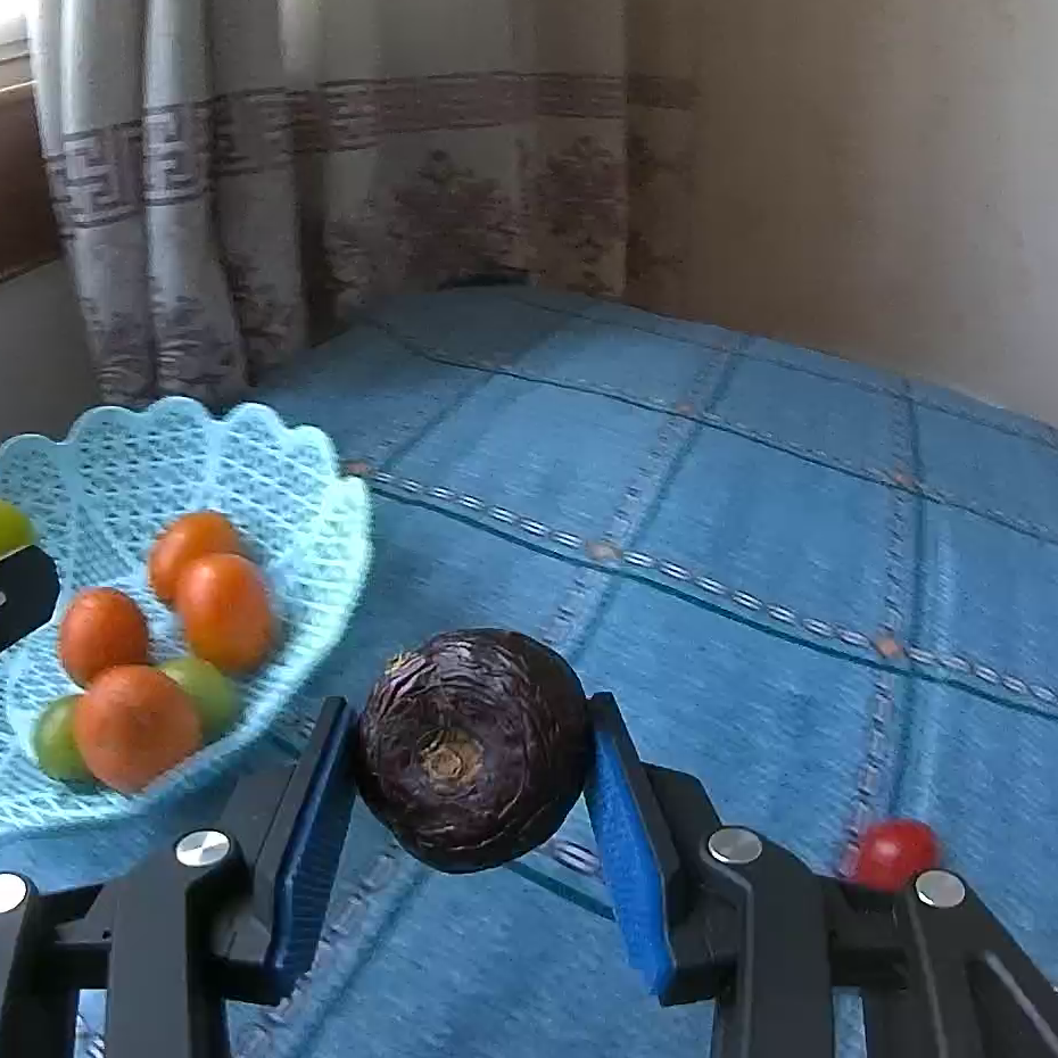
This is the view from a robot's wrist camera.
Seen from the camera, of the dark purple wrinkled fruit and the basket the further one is the basket.
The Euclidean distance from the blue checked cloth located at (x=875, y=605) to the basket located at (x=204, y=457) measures 30 cm.
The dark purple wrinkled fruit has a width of 4 cm.
